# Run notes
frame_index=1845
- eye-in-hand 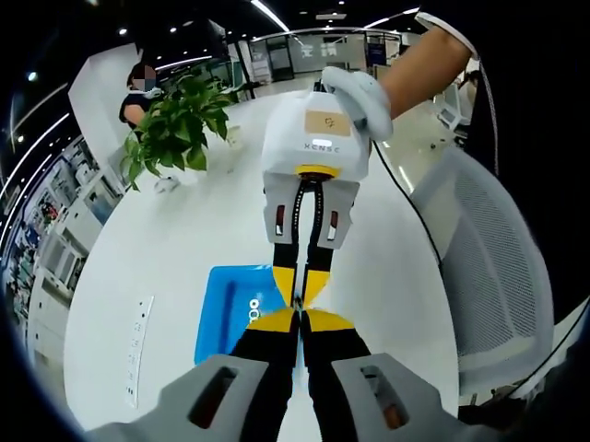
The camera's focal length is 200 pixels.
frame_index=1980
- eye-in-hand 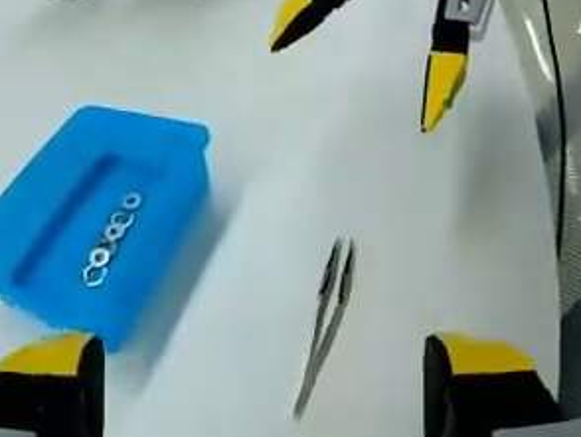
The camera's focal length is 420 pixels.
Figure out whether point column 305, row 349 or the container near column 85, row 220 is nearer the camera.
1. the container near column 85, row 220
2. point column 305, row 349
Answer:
2
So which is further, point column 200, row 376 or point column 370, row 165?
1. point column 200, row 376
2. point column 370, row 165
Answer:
2
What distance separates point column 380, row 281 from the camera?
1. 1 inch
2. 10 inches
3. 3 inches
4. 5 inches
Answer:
2
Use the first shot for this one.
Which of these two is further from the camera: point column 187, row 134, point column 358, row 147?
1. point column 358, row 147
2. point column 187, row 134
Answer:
2
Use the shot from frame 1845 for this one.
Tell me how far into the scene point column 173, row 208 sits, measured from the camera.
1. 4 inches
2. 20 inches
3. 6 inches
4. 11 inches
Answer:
2
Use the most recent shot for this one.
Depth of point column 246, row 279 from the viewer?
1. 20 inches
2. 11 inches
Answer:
2
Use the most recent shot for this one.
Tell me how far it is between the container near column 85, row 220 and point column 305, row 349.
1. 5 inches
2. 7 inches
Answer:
2
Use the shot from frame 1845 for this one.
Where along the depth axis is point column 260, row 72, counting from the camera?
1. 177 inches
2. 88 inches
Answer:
1
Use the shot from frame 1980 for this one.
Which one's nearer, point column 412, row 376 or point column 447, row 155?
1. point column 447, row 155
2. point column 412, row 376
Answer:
2
